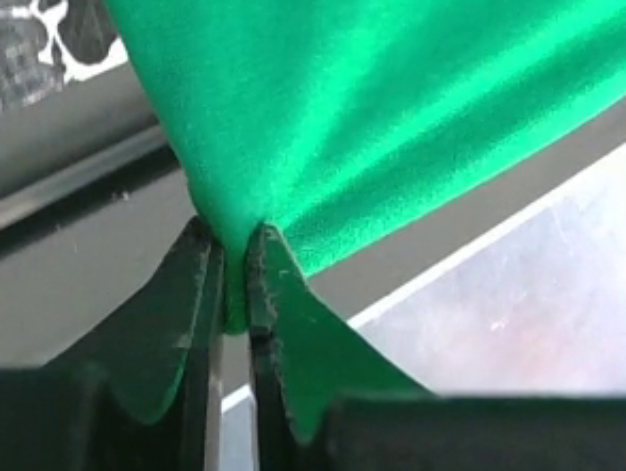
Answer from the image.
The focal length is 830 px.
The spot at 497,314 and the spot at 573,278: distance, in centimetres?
6.1 centimetres
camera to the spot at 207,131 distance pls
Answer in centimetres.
13.5 centimetres
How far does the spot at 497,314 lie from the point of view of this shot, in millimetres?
439 millimetres
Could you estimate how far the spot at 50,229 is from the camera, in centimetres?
22.6 centimetres
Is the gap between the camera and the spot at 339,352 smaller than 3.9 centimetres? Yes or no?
no
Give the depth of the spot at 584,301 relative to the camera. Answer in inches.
19.8 inches
